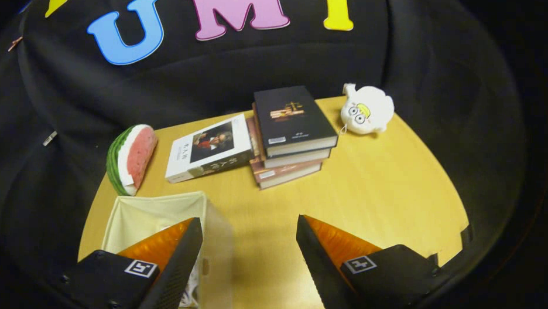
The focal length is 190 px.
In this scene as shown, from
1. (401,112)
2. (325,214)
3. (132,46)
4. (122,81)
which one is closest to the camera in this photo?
(325,214)

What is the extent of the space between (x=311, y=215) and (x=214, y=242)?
0.735 ft

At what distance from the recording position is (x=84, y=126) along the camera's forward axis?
1.977ft

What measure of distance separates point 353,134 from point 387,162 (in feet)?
0.512

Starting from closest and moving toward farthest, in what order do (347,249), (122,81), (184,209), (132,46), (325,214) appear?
(347,249)
(184,209)
(325,214)
(132,46)
(122,81)

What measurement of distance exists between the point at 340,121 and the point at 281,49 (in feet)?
1.280

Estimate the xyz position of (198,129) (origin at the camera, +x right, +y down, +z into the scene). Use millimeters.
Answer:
(-281, -105, 677)

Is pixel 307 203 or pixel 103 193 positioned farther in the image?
pixel 103 193

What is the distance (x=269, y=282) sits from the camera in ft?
0.978

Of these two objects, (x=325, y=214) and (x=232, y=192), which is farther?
(x=232, y=192)

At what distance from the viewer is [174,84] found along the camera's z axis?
2.120 ft

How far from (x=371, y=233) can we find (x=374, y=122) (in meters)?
0.355

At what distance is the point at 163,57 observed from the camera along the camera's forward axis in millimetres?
549

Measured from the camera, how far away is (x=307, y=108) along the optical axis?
0.500 m

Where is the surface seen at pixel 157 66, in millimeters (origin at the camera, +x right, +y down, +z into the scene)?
(-439, -390, 568)

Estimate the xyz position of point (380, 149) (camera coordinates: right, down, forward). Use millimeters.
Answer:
(321, -12, 516)

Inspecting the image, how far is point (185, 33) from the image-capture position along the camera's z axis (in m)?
0.507

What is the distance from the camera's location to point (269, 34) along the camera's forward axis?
594mm

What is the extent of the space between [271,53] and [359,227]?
724mm

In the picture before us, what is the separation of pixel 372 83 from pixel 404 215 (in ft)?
2.720

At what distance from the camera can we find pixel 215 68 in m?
0.651

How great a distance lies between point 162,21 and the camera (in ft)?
1.426

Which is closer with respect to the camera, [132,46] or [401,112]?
[132,46]
